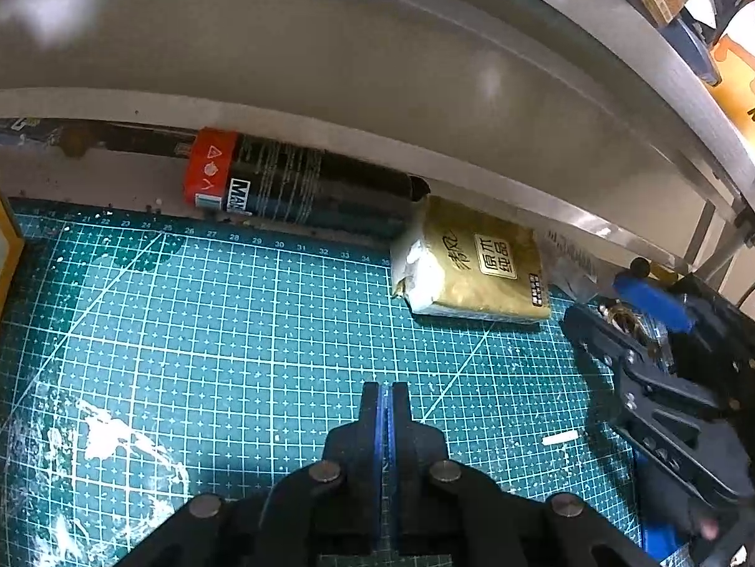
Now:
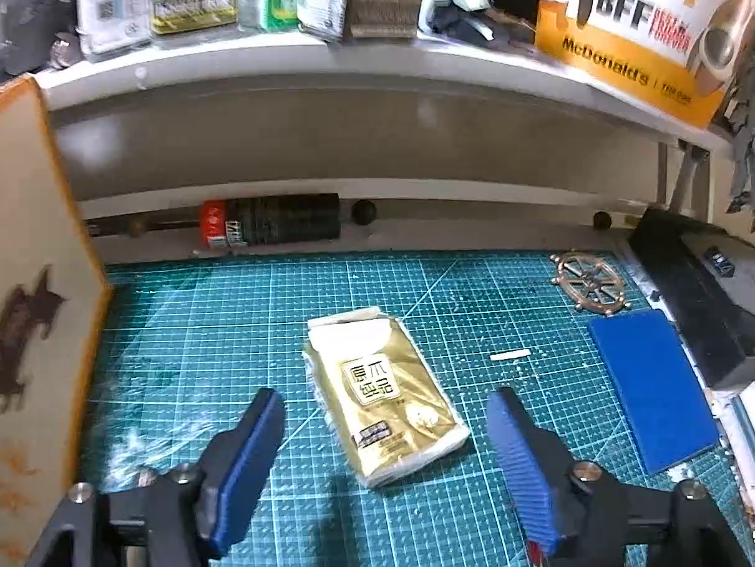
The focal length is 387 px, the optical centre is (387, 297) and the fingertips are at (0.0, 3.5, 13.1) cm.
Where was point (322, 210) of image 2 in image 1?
[379, 193]
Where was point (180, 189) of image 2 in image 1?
[162, 97]
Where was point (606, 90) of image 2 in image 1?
out of view
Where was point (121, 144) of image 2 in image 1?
[91, 15]
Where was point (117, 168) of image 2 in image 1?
[78, 50]
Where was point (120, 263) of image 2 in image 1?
[39, 199]
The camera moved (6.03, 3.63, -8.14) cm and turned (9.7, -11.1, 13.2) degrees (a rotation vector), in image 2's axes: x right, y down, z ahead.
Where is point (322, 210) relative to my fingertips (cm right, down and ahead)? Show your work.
Same point in image 1: (379, 193)
Lens distortion: small
Corrected for the turn = (379, 193) rotated by (-9.7, 11.1, -13.2) degrees = (437, 256)
Shift in x = 437 - 322 = 115 px
Pixels from centre = 437 - 387 = 50 px
Depth = (focal length * move right - pixels from centre * move ahead) / shift = (387 * 6.03 - 50 * (-8.14)) / 115 = (2333.61 - (-407)) / 115 = 2740.61 / 115 = 23.8 cm
Right of the camera ~ -4.1 cm
Down from the camera ~ -5.5 cm
Offset = (right, down, depth) - fingertips = (-4.1, -5.5, 23.8) - (0.0, 3.5, 13.1) = (-4.1, -9.0, 10.7) cm
Is that point where the fingertips would close? no
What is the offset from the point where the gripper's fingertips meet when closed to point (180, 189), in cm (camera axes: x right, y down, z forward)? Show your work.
Same point in image 1: (162, 97)
Lens distortion: too large to triangulate
Depth by eye ~ 24.6 cm
Right of the camera ~ -15.1 cm
Down from the camera ~ -7.9 cm
Offset = (right, down, depth) - fingertips = (-15.1, -7.9, 24.6) - (0.0, 3.5, 13.1) = (-15.1, -11.4, 11.5) cm
Is that point where the fingertips would close? no
